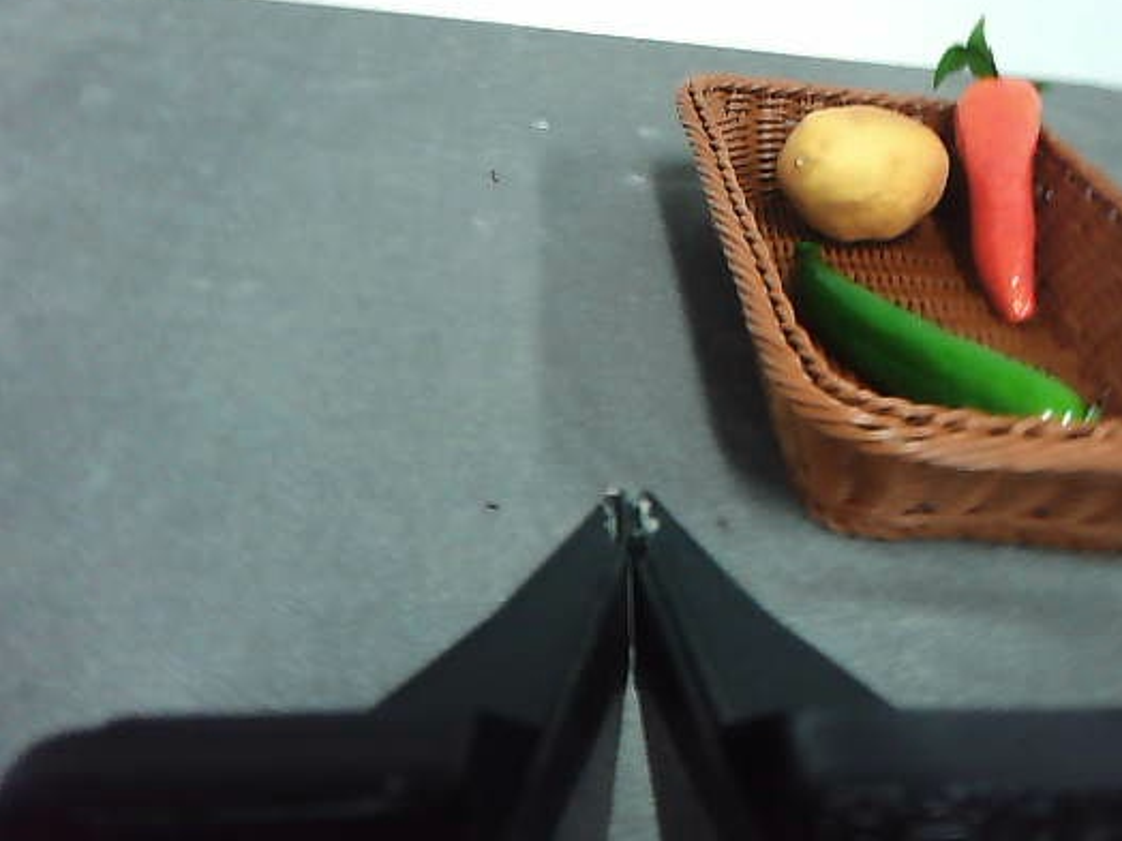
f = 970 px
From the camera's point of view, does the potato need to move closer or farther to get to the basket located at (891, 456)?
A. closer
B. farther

A

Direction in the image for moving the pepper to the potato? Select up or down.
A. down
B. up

B

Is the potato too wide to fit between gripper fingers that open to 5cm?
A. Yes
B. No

A

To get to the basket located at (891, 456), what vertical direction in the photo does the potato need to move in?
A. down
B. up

A

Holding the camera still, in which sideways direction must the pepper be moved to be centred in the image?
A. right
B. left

B

